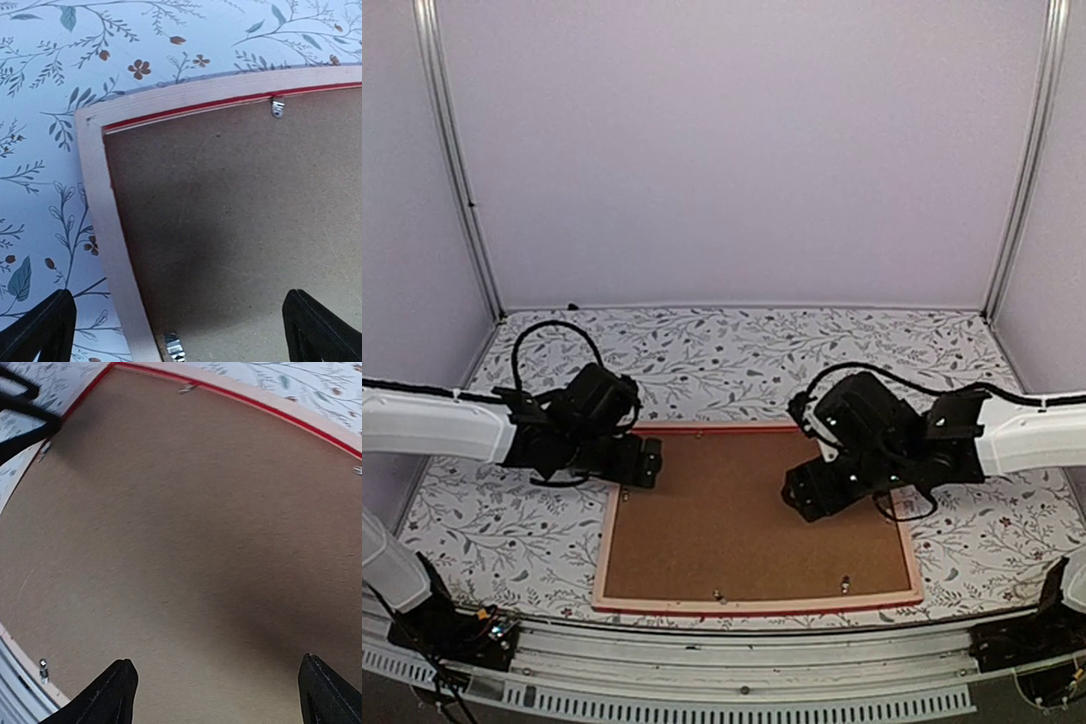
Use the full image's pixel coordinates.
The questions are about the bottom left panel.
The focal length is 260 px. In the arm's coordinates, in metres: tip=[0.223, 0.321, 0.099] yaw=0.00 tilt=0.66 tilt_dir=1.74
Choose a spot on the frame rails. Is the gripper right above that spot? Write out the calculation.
Frame rails: pixel (301, 416)
Where the gripper would land: (230, 641)
Gap right in the image ≈ 0.068 m
Gap up in the image ≈ 0.170 m
Image right, in the arm's axes = (cos(yaw), sin(yaw)) = (cos(0.00), sin(0.00)) = (1.000, 0.000)
Image up, in the arm's axes = (-sin(yaw), cos(yaw)) = (0.000, 1.000)
Move = gap right * image right + gap up * image up = 0.068 * (1.000, 0.000) + 0.170 * (0.000, 1.000) = (0.068, 0.170) m
Goal = tip + move = (0.223, 0.321) + (0.068, 0.170) = (0.291, 0.491) m
Length of the move = sqrt(0.068^2 + 0.170^2) = 0.183 m
Lined up (within 0.02 m)? 0.183 >= 0.02, so no
